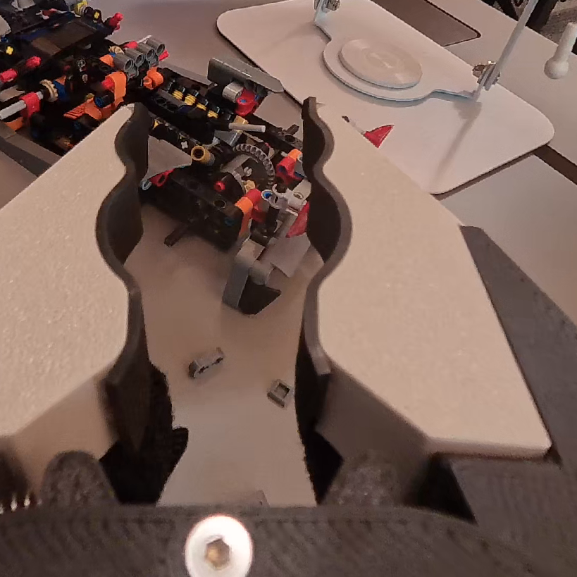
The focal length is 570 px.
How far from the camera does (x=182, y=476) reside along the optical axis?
0.215 m

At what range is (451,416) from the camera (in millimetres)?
72

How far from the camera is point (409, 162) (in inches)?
13.74

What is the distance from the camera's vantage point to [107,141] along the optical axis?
0.106 m

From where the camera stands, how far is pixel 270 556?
5.6 centimetres
